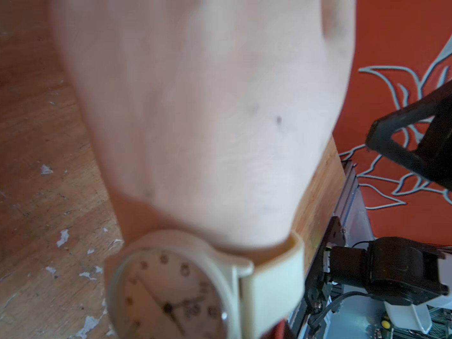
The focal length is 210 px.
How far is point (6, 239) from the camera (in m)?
0.128
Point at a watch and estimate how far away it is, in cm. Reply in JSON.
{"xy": [196, 303], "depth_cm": 5.0}
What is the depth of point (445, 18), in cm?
39.0
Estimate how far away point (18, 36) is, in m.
0.141
